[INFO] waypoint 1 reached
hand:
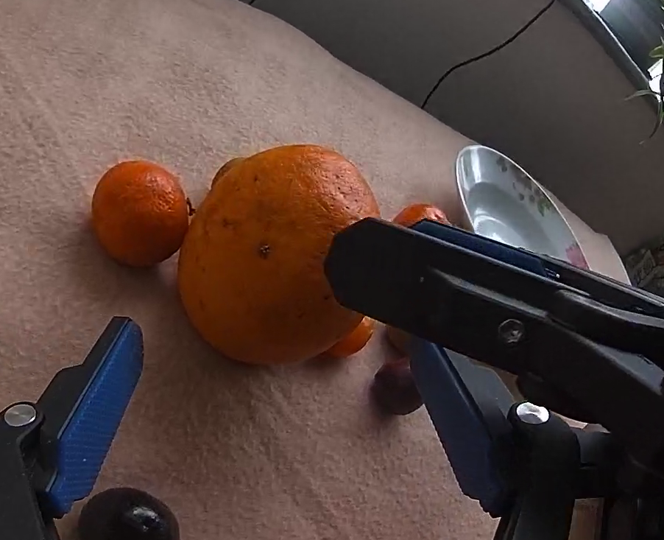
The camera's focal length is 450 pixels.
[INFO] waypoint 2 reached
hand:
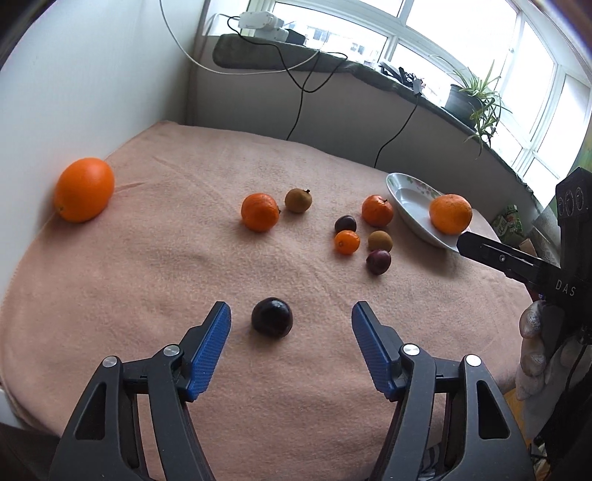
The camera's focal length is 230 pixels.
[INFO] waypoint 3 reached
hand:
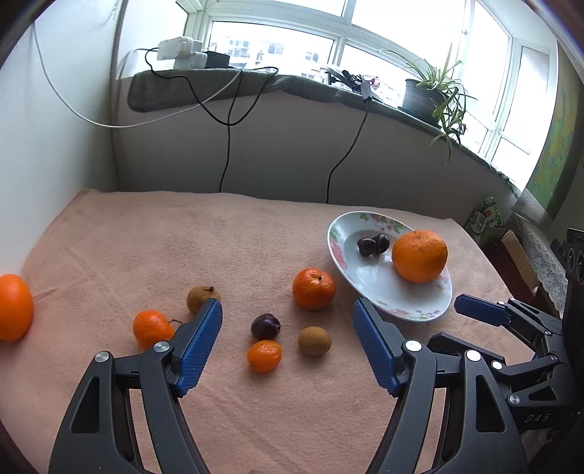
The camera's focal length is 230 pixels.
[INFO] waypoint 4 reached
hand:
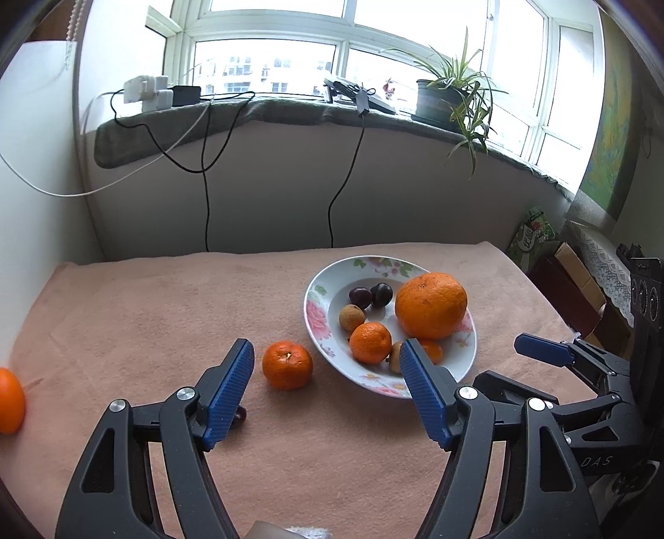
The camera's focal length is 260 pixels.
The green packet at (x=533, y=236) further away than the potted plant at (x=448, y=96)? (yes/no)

Yes

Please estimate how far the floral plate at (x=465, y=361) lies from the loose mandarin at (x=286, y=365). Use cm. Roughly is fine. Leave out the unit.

16

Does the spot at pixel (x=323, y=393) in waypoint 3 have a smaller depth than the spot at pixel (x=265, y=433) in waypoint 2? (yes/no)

No

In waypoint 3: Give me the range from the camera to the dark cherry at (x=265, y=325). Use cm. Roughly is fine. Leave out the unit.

17

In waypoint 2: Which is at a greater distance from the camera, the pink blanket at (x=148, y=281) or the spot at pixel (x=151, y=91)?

spot at pixel (x=151, y=91)

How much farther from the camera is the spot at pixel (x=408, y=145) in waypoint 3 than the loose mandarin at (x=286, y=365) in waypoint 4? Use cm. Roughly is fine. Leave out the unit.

28

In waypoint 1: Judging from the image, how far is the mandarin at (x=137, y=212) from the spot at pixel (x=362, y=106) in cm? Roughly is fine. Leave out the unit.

22

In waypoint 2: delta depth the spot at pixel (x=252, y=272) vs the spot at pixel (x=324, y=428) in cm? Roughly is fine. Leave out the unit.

7

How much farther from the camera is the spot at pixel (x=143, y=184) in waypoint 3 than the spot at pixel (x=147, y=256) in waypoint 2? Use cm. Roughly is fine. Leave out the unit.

26

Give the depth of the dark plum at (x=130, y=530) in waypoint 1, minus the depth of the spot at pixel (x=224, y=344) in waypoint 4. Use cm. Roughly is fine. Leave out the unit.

-13

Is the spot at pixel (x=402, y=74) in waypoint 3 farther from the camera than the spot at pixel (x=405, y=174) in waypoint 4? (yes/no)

Yes

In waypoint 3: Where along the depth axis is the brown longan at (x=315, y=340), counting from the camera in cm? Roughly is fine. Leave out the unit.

17

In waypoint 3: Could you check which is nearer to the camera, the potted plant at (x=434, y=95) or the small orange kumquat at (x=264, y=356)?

small orange kumquat

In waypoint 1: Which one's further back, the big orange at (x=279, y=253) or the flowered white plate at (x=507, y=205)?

flowered white plate

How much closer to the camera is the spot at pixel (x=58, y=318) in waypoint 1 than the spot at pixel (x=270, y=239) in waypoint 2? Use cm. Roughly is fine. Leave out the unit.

9

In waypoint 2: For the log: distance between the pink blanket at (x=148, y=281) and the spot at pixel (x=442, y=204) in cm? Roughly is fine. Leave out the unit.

38

